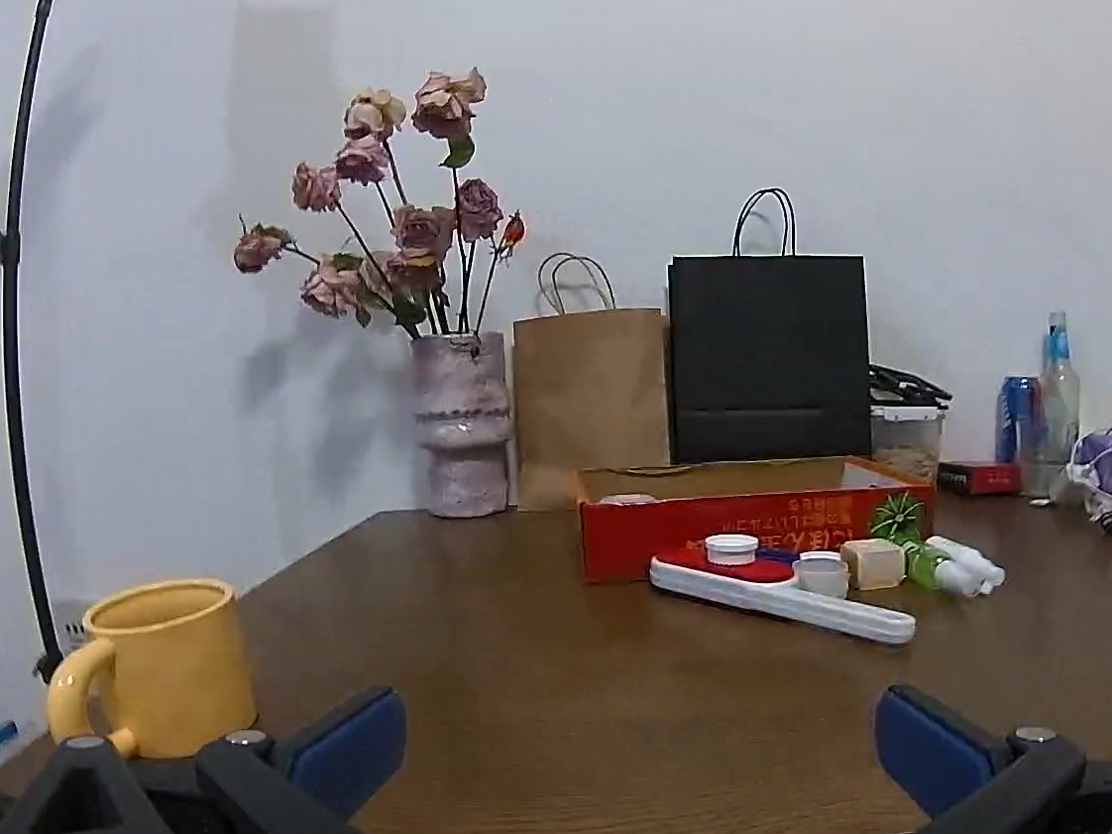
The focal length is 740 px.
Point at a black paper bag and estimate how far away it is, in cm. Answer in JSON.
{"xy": [764, 333], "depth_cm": 90.3}
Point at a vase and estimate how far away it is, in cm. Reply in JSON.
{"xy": [461, 392], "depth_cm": 90.6}
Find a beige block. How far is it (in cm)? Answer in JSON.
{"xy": [874, 561], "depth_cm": 57.1}
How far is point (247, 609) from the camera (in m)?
0.582
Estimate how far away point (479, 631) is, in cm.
52.7
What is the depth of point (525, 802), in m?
0.309
